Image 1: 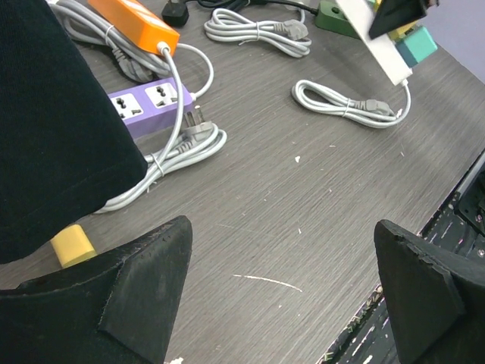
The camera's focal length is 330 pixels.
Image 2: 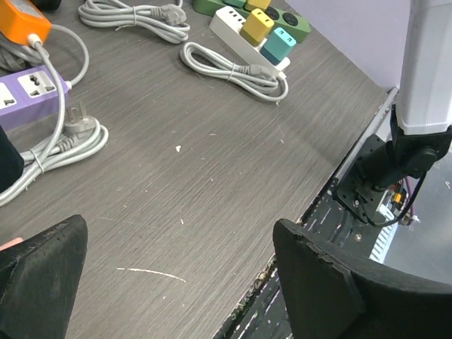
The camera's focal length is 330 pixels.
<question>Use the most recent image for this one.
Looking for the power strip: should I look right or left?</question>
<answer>left</answer>
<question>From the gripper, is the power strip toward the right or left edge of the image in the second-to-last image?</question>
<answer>left</answer>
